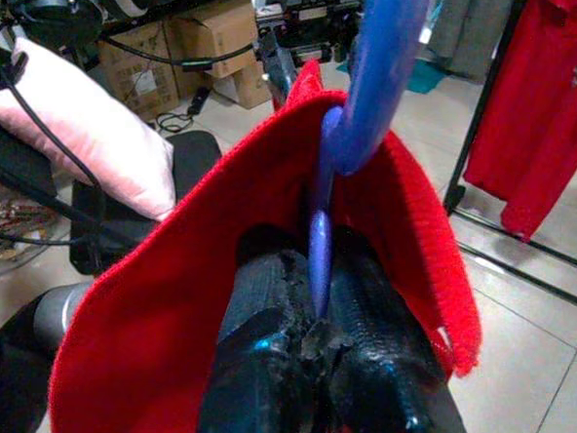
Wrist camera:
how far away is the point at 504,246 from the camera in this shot 121.4 centimetres
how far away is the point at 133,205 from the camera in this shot 84.3 centimetres
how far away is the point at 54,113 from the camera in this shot 71.0 centimetres
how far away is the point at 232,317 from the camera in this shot 6.3 centimetres
